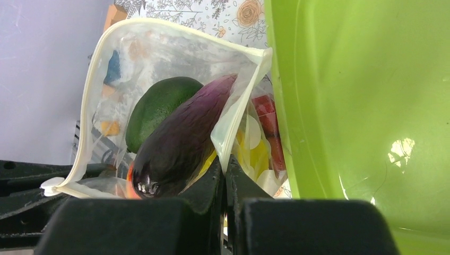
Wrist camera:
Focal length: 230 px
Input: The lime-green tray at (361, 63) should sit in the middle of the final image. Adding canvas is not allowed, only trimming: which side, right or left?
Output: left
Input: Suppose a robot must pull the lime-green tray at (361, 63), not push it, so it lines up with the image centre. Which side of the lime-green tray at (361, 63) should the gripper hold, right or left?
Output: left
